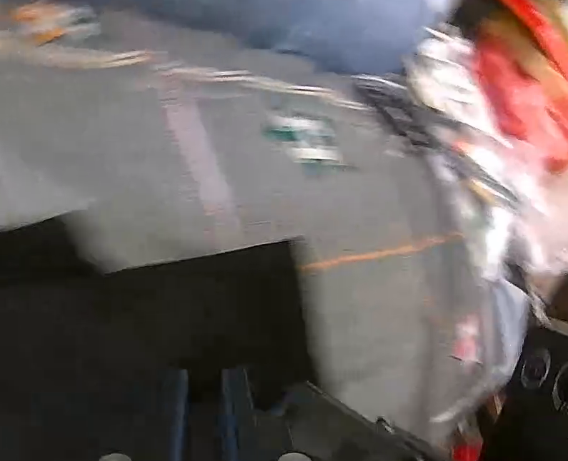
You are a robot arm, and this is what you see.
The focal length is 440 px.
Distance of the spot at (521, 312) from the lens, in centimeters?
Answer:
63.0 cm
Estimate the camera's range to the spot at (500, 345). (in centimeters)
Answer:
57.1 cm
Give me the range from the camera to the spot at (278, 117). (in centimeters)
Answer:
41.9 cm
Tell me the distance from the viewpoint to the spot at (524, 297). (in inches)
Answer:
25.4 in
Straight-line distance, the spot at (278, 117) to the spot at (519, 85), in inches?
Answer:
18.4 in
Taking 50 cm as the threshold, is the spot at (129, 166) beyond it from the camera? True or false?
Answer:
False
